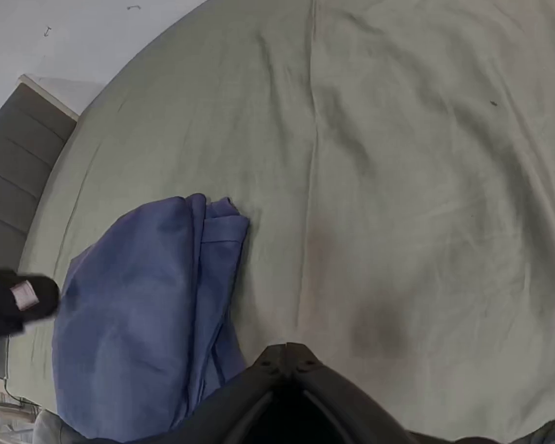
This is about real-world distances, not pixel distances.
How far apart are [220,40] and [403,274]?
478 millimetres

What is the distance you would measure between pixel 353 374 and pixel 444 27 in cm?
30.1

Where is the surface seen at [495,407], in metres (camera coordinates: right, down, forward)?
(0.101, 0.085, 0.082)

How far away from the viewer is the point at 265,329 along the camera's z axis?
15.8cm

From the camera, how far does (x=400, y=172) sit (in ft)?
0.515

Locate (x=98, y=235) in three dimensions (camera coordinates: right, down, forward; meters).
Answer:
(-0.242, 0.016, 0.326)

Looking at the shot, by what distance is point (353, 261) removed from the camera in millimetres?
150

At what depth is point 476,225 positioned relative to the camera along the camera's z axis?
123 millimetres

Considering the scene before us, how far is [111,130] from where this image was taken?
1.663 feet

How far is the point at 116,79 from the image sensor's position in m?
0.858

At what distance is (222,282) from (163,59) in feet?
2.065

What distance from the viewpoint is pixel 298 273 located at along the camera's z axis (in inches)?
6.43

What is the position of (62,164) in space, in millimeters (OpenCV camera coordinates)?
(-712, -199, 727)

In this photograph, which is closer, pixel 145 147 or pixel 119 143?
pixel 145 147

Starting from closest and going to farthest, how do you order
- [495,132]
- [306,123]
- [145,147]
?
[495,132], [306,123], [145,147]

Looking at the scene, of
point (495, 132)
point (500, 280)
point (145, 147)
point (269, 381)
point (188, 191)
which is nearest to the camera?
point (269, 381)

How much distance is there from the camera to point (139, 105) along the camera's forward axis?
1.558ft

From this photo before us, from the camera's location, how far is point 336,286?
14.8 centimetres

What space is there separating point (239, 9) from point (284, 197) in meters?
0.520

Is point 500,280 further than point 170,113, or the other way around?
point 170,113

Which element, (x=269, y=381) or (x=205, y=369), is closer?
(x=269, y=381)

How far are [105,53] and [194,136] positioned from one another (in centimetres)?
103.3

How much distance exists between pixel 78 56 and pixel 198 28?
735 mm
